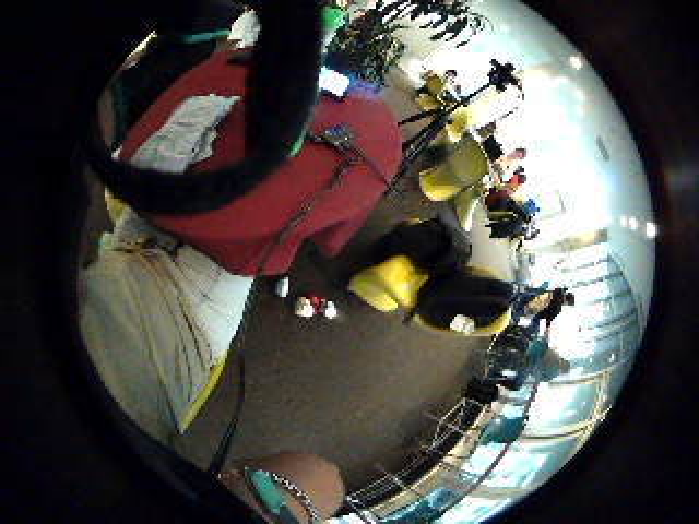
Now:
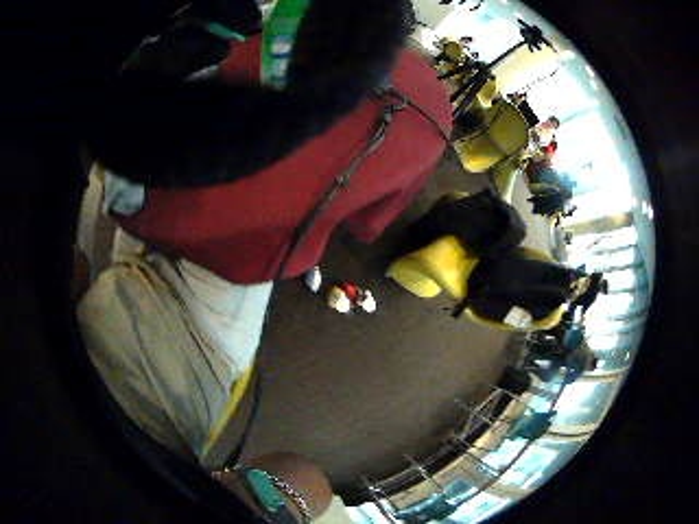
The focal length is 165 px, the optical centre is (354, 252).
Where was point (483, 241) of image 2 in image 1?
[430, 260]
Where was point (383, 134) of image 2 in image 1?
[338, 184]
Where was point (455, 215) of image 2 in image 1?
[405, 237]
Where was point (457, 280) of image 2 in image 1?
[408, 293]
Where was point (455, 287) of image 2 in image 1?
[405, 298]
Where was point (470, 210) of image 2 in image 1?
[418, 233]
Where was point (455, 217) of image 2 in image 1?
[405, 239]
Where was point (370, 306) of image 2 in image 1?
[331, 314]
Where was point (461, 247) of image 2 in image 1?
[411, 265]
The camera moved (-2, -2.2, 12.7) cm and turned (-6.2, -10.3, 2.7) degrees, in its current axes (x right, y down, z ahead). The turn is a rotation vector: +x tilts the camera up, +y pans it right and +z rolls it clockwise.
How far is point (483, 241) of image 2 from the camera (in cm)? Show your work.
Match in image 1: (430, 260)
Lens distortion: too large to triangulate
Depth ≈ 55.7 cm
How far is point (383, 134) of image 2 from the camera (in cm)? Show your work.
Match in image 1: (338, 184)
Lens distortion: too large to triangulate
Depth ≈ 18.1 cm
